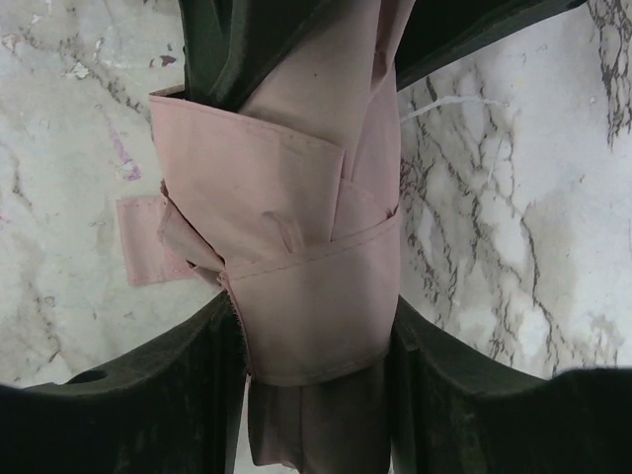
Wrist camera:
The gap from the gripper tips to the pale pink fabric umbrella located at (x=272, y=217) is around 2.4 in.
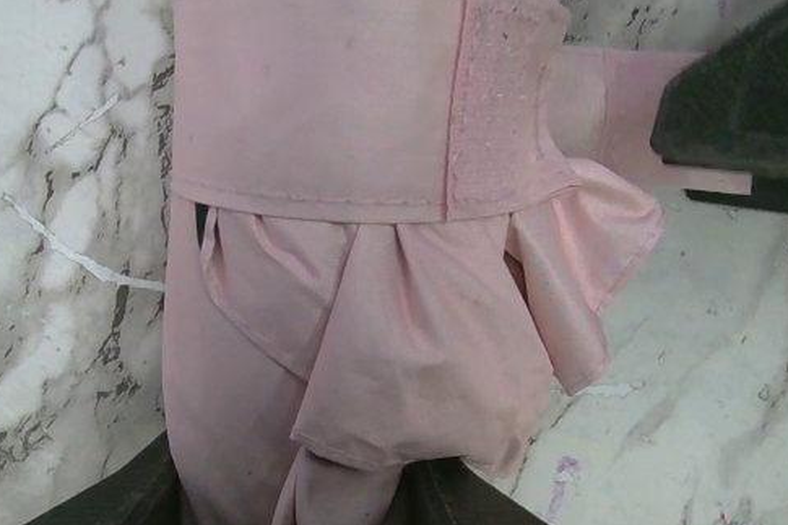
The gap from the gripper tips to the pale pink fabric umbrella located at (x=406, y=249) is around 2.6 in.
